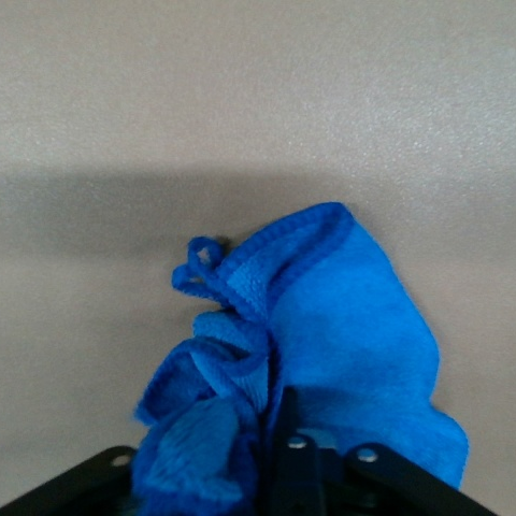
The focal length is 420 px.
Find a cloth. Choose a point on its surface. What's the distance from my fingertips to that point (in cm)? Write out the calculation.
Where the fingertips would meet: at (255, 411), depth ≈ 16.4 cm
Cloth: at (317, 317), depth ≈ 14.2 cm
Forward = object depth - fingertip depth = 14.2 - 16.4 = -2.2 cm
Right of the fingertips ≈ 2.3 cm
Down from the fingertips ≈ -4.0 cm
Distance = sqrt(forward^2 + right^2 + down^2) = sqrt((-2.2)^2 + 2.3^2 + (-4.0)^2) = 5.1 cm
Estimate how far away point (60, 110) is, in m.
0.141
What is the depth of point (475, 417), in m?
0.162
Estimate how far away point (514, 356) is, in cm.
15.6
